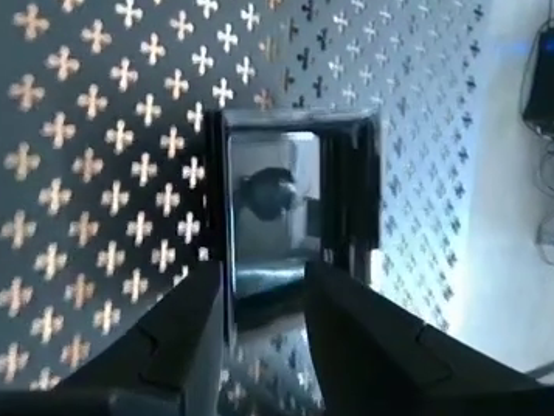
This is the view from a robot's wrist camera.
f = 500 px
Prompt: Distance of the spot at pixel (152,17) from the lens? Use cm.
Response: Around 12.8 cm

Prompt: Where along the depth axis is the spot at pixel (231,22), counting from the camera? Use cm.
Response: Around 14.5 cm

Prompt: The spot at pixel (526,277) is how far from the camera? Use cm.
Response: Around 257.3 cm

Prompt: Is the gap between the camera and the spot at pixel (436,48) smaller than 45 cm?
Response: Yes

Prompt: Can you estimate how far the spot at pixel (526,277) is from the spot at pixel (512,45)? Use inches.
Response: Around 43.0 in

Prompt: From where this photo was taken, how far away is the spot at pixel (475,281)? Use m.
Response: Around 2.257 m

